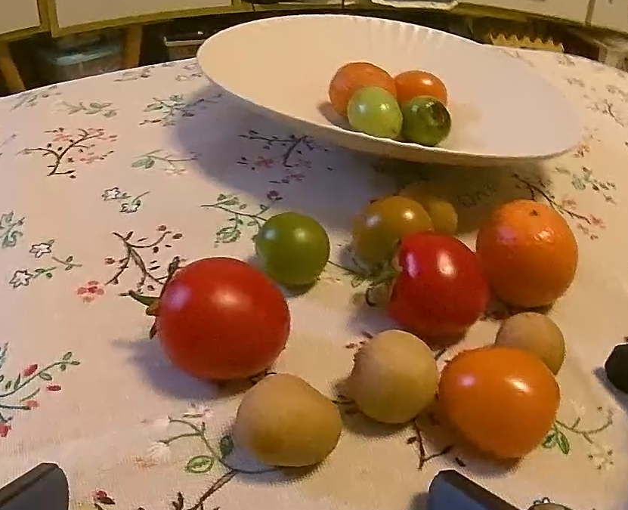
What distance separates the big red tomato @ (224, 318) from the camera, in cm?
Depth: 15.7 centimeters.
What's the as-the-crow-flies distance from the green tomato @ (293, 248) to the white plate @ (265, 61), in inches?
Somewhere around 6.5 inches.
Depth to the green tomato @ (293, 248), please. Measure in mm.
Estimated at 200 millimeters.
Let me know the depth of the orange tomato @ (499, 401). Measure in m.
It's roughly 0.147 meters from the lens.
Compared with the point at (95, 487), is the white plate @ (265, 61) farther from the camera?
Yes.
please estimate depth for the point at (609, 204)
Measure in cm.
Somewhere near 28.3 centimeters.
